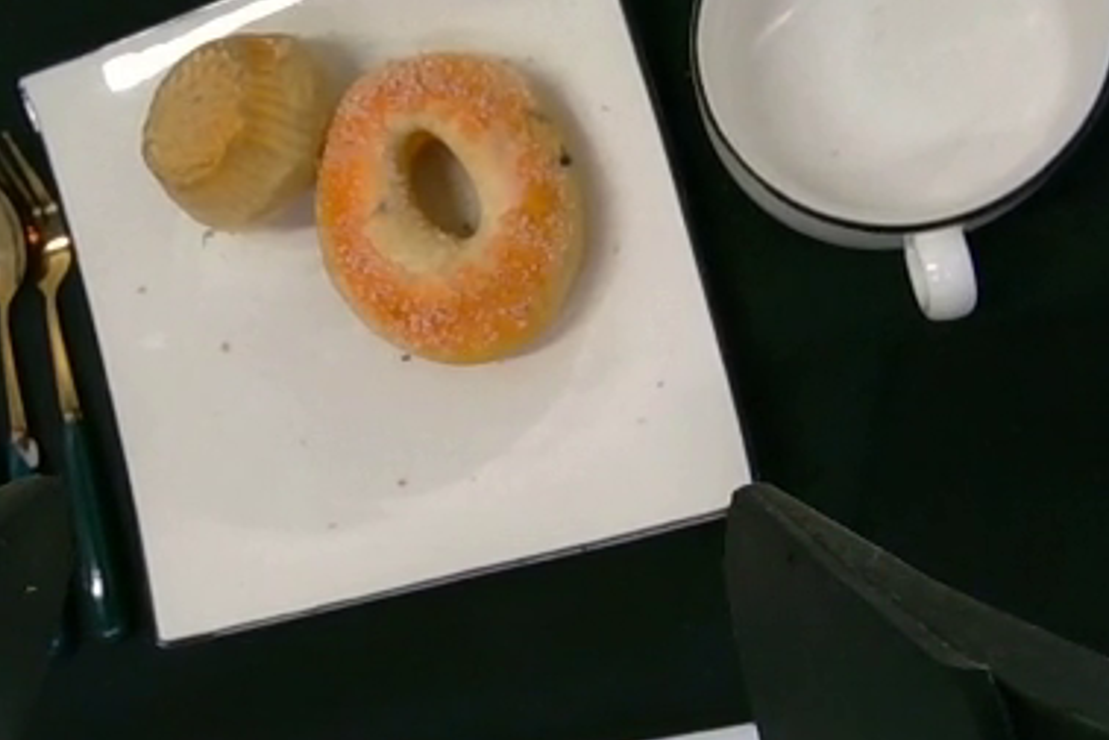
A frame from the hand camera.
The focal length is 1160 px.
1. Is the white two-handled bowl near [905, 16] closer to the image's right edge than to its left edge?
yes
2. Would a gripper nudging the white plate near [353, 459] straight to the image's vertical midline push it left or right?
right
